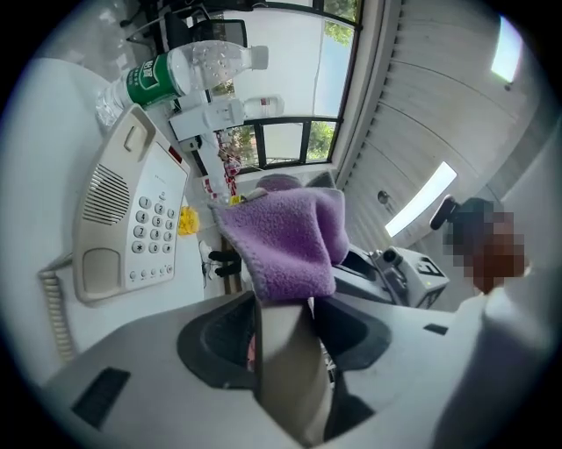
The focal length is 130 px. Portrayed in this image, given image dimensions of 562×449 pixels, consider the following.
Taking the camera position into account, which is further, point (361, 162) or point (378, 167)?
point (361, 162)

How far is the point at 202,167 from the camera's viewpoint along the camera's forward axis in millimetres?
1819

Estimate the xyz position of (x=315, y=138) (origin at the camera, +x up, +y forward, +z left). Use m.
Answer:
(1.715, 2.271, -0.643)

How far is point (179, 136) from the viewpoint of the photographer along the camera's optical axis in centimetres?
114.1

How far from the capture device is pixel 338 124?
6.753ft

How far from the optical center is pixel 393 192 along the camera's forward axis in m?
1.742

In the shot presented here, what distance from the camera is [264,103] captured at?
1.189m

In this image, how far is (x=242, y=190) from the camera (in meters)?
2.183

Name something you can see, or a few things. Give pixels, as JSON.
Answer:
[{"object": "handset", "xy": [288, 372]}]

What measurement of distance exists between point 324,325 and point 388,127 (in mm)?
2646

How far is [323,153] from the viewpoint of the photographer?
102.99 inches

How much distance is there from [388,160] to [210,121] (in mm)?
2585

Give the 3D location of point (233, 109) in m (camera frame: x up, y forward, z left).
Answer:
(1.290, 1.128, 0.549)

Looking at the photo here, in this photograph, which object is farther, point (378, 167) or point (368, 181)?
point (368, 181)

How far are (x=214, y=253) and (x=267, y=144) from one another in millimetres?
2049

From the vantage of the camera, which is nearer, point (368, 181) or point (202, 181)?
point (202, 181)

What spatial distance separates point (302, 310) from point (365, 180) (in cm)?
291.4

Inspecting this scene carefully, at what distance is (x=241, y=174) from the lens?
2417mm
